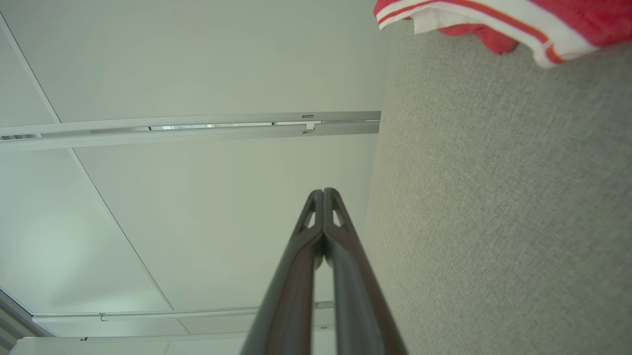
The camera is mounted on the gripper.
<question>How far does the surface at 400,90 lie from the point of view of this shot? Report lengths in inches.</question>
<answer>12.6 in</answer>
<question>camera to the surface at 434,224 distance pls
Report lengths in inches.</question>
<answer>9.5 in</answer>
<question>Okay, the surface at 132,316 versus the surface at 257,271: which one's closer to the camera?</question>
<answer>the surface at 257,271</answer>
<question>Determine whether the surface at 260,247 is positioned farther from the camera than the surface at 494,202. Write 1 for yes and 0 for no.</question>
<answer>1</answer>
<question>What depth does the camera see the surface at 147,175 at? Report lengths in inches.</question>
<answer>27.0 in</answer>
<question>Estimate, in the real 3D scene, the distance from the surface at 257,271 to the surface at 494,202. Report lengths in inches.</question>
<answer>35.4 in</answer>
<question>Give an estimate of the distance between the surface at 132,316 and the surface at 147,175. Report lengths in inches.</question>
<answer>32.3 in</answer>
